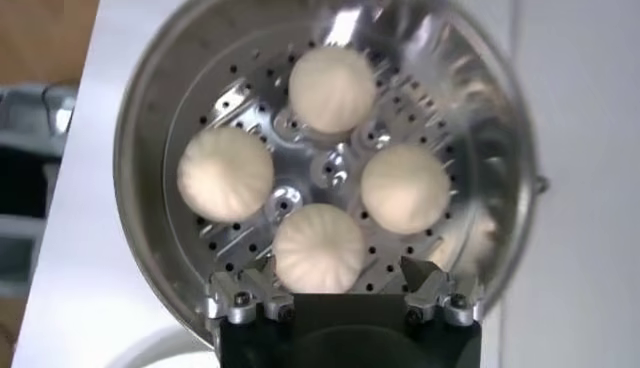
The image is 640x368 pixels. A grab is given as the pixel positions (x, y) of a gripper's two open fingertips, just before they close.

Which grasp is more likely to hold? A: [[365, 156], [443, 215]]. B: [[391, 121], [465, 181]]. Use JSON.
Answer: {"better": "A", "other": "slips"}

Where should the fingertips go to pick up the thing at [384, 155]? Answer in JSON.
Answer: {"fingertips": [[383, 141], [417, 240]]}

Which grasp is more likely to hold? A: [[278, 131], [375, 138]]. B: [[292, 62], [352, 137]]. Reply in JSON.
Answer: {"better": "B", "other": "slips"}

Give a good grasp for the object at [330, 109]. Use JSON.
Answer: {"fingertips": [[282, 78], [378, 110]]}

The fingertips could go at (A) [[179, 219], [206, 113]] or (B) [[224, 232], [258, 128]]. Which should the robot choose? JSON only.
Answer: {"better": "B", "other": "slips"}

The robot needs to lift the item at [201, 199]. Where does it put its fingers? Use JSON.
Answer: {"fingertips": [[203, 226], [269, 140]]}

